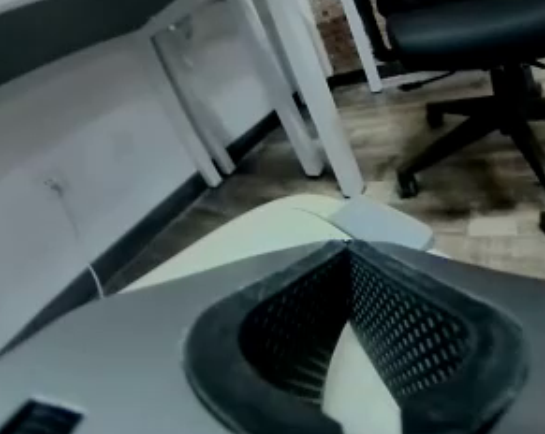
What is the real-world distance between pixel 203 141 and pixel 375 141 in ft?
2.47

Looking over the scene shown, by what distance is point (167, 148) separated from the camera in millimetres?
1186

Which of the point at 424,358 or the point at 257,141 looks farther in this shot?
the point at 257,141

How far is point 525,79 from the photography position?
1.260ft

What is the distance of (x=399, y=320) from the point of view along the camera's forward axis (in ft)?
0.29

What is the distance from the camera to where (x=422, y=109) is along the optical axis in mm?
1006

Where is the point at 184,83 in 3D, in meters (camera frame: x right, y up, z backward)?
(-0.395, 0.532, -1.116)

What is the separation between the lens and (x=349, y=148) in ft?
2.46

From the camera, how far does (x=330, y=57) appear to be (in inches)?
63.01

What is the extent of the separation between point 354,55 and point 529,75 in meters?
1.32

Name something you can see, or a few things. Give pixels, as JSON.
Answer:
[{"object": "cream lid", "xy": [248, 238]}]

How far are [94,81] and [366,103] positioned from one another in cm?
121.9

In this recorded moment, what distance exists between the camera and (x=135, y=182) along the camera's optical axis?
1.12 m

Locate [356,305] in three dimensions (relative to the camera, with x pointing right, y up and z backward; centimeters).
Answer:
(3.2, -3.7, -11.6)

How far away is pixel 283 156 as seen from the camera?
4.143ft

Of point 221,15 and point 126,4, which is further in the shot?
point 221,15

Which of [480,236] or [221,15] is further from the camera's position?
[221,15]

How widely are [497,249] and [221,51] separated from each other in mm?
1385
